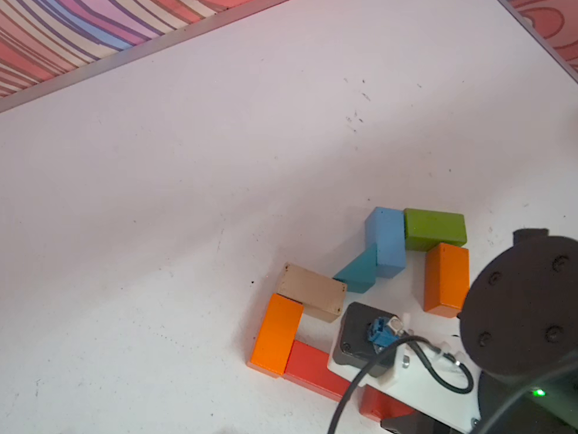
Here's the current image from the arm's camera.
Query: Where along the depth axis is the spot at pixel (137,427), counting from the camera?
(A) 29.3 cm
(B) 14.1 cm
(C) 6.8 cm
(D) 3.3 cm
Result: A
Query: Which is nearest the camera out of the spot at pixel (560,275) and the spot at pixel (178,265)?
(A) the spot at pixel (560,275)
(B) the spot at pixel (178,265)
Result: A
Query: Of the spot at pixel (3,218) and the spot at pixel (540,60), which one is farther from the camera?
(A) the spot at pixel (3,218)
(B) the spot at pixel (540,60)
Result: B
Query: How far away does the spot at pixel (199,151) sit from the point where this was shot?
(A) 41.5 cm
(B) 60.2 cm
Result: A
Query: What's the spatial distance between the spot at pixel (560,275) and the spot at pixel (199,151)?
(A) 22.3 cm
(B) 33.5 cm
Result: B
